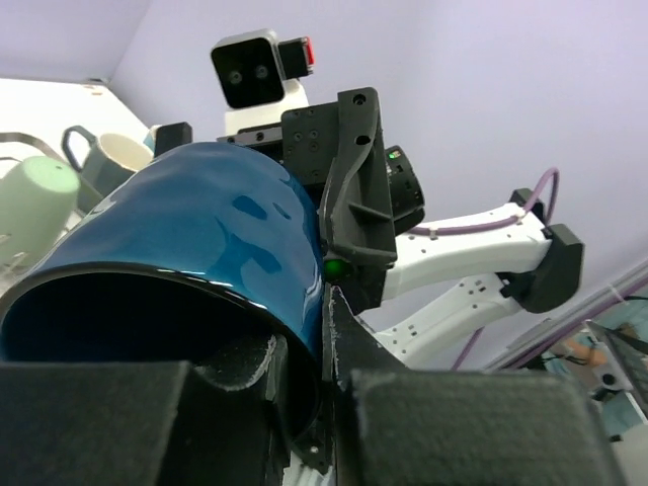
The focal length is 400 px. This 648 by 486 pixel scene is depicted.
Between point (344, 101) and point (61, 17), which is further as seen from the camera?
point (61, 17)

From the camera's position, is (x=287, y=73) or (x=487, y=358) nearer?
(x=287, y=73)

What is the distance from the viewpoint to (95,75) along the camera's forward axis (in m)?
0.836

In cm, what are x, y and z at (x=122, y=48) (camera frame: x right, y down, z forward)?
(-44.9, -42.6, 84.0)

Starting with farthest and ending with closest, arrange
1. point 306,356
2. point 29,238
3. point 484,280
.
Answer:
point 484,280 → point 29,238 → point 306,356

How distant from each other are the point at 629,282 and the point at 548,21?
18.62 inches

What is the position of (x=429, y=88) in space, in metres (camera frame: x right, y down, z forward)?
(0.182, -0.288, 0.719)

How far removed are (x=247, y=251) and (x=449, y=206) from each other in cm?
71.4

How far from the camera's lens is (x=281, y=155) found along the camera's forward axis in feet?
0.829

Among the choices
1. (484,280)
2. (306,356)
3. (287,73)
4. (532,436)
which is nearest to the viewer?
(532,436)

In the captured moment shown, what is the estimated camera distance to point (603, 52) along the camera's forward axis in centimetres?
63.1

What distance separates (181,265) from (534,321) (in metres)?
0.833

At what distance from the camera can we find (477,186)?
29.33 inches

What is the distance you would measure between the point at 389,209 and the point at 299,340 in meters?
0.131

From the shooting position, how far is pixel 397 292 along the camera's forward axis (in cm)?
38.6

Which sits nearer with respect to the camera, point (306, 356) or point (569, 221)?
point (306, 356)

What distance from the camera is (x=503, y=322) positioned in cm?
80.1

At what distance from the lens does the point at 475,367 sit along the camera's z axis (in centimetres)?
84.2

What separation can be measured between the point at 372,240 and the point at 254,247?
0.112m

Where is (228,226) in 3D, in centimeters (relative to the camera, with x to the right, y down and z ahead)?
(-2.8, -0.6, 10.9)

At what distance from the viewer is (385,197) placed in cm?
21.9

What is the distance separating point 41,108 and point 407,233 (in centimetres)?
65.1

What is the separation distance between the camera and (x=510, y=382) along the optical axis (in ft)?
0.110
